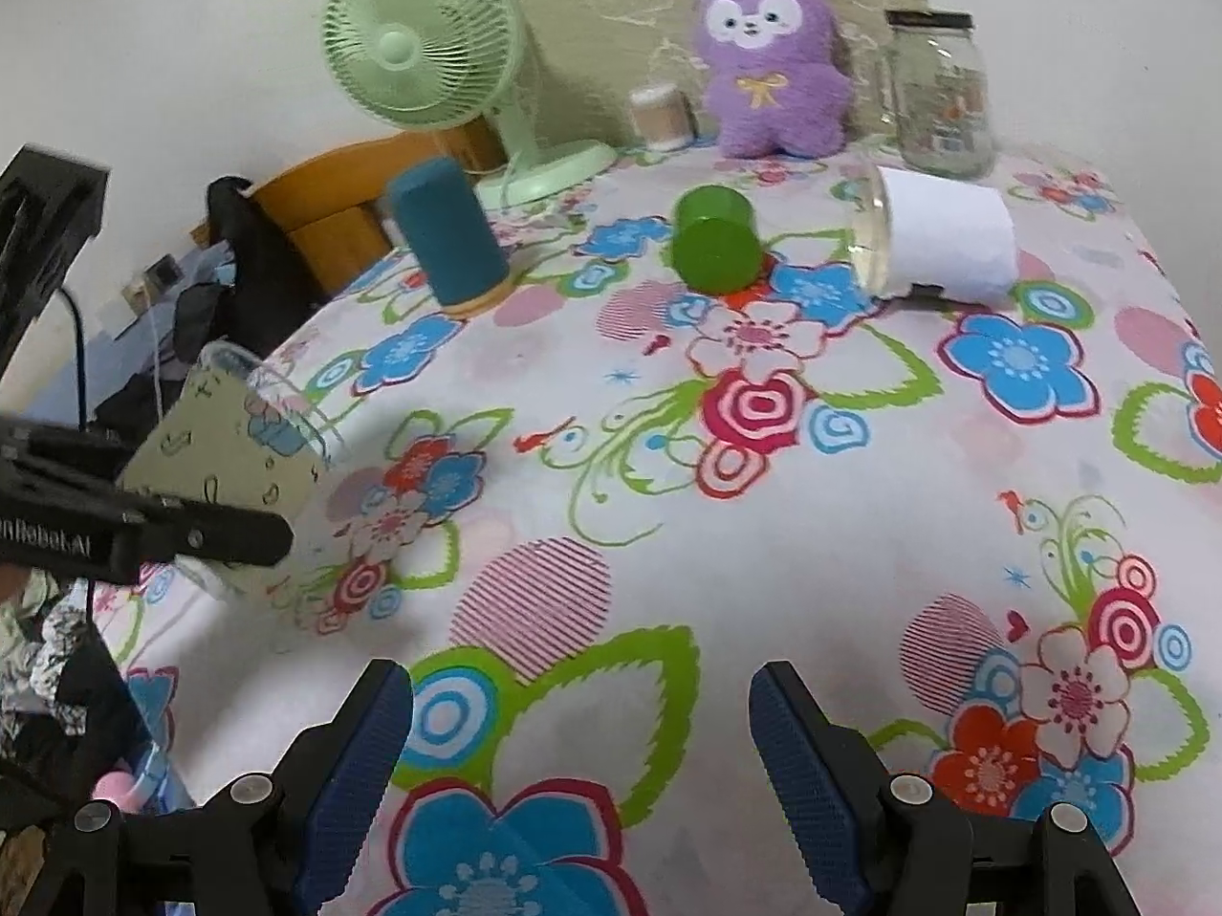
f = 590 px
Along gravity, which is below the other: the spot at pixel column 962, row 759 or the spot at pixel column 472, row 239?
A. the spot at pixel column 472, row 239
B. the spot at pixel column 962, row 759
B
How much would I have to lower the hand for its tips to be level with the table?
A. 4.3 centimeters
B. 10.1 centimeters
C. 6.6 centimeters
A
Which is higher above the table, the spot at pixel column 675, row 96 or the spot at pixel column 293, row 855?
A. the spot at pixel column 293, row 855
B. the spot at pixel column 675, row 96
A
